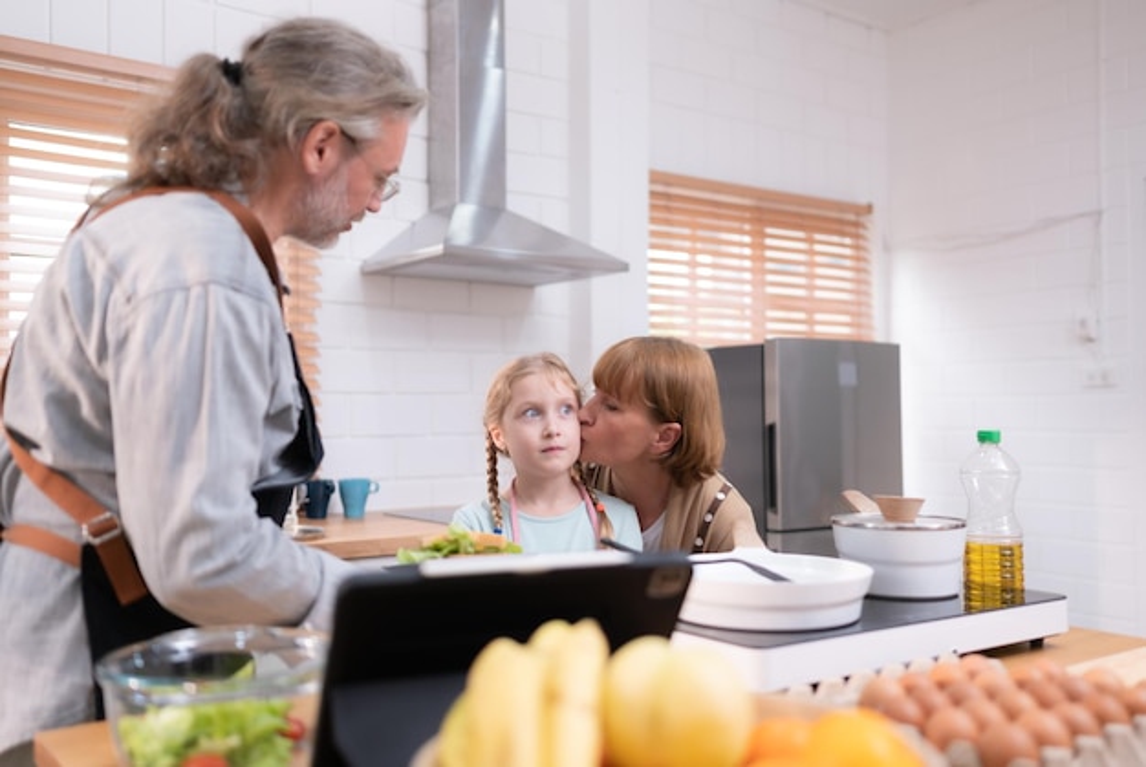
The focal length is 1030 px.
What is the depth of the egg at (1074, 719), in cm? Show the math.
Endpoints: (1065, 702), (1094, 735)
Actual span ≈ 3.6 cm
Span in the image = √((1094 - 1065)² + (735 - 702)²) = 44 px
Distance = focal length · actual span / span in the image = 1030 · 3.6 / 44 = 84.3 cm
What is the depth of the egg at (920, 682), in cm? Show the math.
Endpoints: (901, 685), (932, 679)
Actual span ≈ 2.8 cm
Span in the image = √((932 - 901)² + (685 - 679)²) = 32 px
Distance = focal length · actual span / span in the image = 1030 · 2.8 / 32 = 90.1 cm
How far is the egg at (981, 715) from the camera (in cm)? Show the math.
Endpoints: (961, 705), (1006, 720)
Actual span ≈ 3.9 cm
Span in the image = √((1006 - 961)² + (720 - 705)²) = 47 px
Distance = focal length · actual span / span in the image = 1030 · 3.9 / 47 = 85.5 cm
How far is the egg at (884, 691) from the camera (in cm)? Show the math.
Endpoints: (860, 693), (905, 693)
Actual span ≈ 3.9 cm
Span in the image = 905 - 860 = 45 px
Distance = focal length · actual span / span in the image = 1030 · 3.9 / 45 = 89.3 cm
